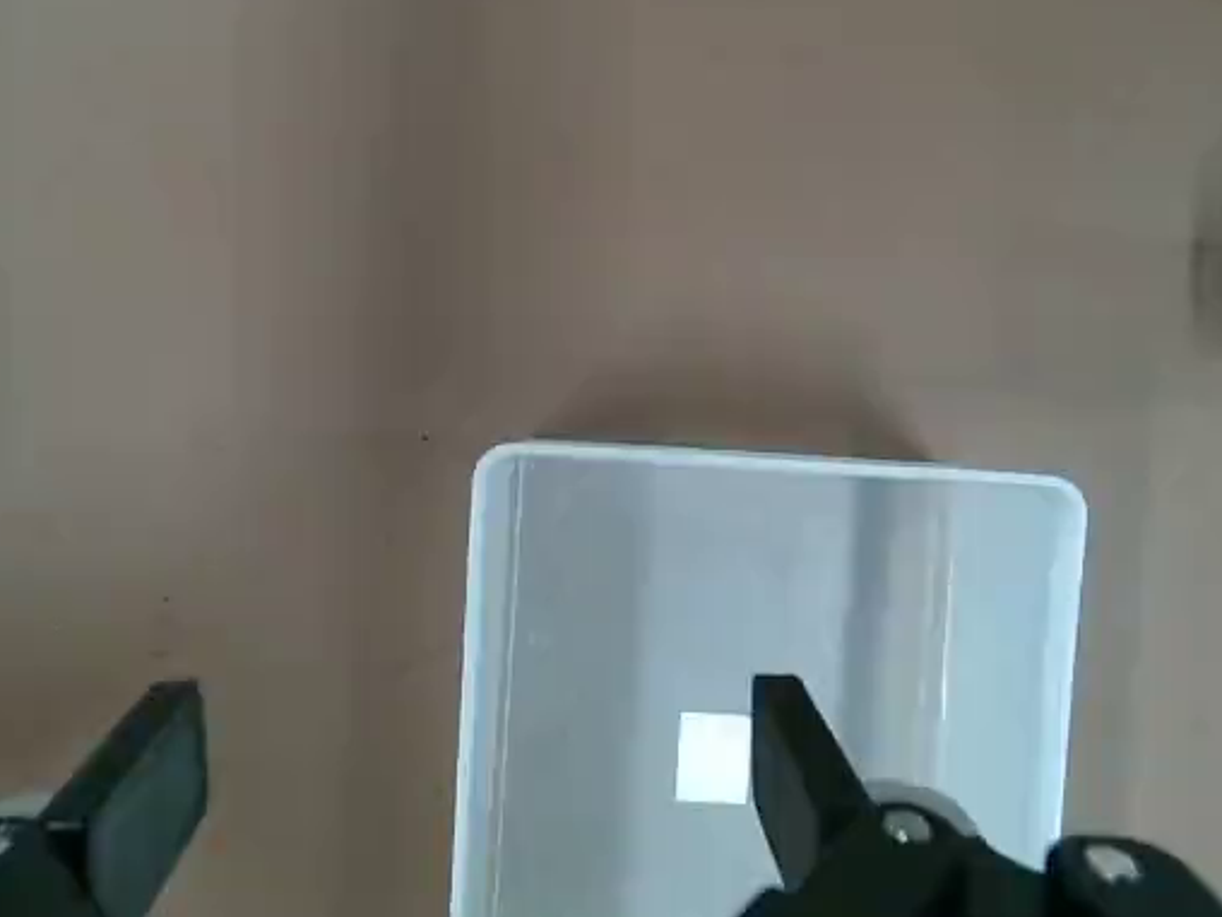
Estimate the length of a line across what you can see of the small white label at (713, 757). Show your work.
Actual size ≈ 4.5 cm
Edge pixels: (713, 713), (713, 802)
Apparent size = 802 - 713 = 89 px
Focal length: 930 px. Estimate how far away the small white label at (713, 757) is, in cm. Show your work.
Distance from the camera = focal length × actual size / apparent size = 930 × 4.5 / 89 = 47.0 cm
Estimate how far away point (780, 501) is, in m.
0.457
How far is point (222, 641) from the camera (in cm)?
46.6
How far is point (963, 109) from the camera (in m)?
0.451
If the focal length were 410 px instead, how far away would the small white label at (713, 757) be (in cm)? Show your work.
Distance from the camera = focal length × actual size / apparent size = 410 × 4.5 / 89 = 20.7 cm
